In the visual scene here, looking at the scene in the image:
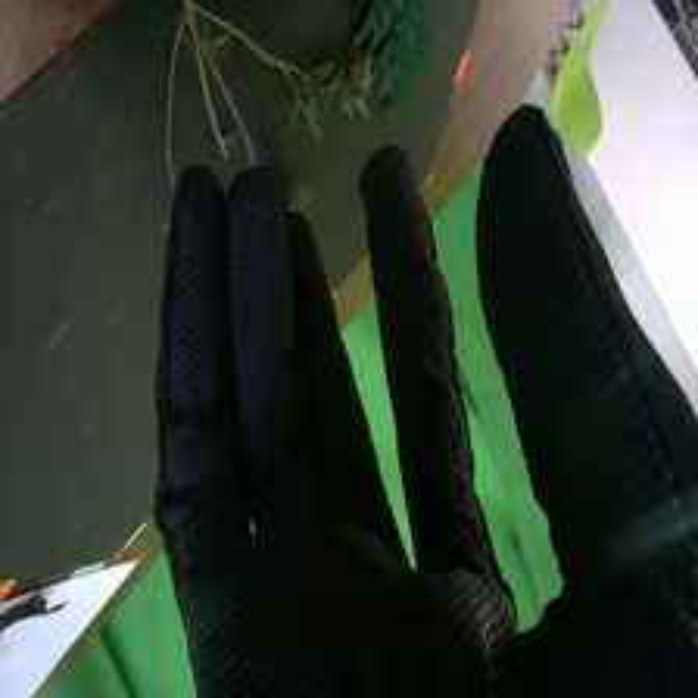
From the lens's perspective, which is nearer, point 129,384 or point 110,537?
point 129,384

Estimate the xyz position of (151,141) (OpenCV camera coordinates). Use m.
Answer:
(-0.078, -0.045, 0.136)

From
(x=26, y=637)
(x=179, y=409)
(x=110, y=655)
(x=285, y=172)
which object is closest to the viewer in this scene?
(x=179, y=409)

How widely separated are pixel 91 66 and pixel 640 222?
3319 millimetres

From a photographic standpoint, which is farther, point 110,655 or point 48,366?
point 110,655

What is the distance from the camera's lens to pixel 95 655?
1251 millimetres

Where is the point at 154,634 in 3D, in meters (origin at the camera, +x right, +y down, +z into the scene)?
(-0.727, 0.593, 1.280)

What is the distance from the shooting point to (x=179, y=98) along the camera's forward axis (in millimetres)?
135

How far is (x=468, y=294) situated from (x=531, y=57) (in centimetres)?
89.4

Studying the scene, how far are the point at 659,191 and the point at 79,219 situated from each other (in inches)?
135.18

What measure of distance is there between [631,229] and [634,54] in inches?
29.17

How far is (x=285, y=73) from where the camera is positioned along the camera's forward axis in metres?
0.167

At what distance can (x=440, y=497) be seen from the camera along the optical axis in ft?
0.301

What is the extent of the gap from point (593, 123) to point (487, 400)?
208.9cm

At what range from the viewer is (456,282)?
1.325 m

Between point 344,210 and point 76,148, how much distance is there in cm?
20.5

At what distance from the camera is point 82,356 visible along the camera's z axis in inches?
6.78

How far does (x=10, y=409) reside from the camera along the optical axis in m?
0.158

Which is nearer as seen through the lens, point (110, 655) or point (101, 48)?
point (101, 48)

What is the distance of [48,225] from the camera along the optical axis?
0.125m

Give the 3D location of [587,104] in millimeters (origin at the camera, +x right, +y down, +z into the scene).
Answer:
(1725, -1001, 2561)

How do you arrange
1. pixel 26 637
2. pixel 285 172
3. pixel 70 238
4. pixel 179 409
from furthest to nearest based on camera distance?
pixel 26 637
pixel 285 172
pixel 70 238
pixel 179 409

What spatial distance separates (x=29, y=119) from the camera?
10.5 cm
